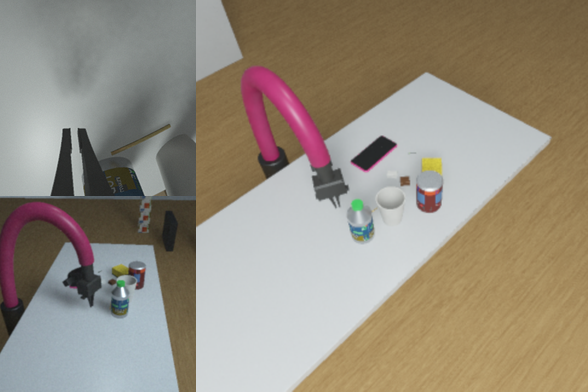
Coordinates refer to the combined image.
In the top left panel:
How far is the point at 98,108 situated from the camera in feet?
0.447

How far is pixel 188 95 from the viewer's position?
15.8cm

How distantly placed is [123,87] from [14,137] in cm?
10.4

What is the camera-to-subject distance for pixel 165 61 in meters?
0.129

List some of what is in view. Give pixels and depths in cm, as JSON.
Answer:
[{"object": "cup", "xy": [191, 174], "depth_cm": 14.1}]

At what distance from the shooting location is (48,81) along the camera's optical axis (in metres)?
0.113

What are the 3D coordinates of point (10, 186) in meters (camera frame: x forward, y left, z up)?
(0.170, 0.110, -0.117)

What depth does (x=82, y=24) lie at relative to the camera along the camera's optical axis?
99mm

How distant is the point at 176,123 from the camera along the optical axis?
0.177 metres

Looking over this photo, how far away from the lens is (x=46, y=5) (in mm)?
86

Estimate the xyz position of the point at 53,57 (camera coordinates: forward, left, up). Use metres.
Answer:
(0.105, 0.029, 0.028)

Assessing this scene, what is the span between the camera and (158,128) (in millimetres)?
171
